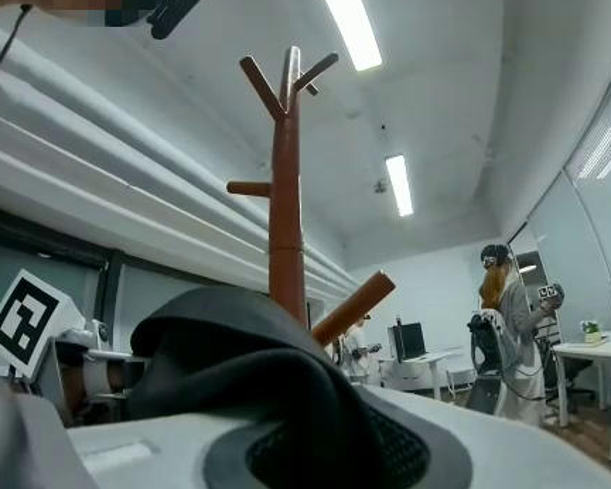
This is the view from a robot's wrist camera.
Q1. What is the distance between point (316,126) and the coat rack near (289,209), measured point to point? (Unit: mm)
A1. 2604

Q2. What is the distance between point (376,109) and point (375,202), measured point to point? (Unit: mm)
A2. 1809

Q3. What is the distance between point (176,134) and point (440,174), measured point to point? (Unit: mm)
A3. 3608

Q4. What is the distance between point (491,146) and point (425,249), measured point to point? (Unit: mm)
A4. 2187

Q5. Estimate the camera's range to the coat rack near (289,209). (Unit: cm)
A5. 21.2

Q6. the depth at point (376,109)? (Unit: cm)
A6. 225.1

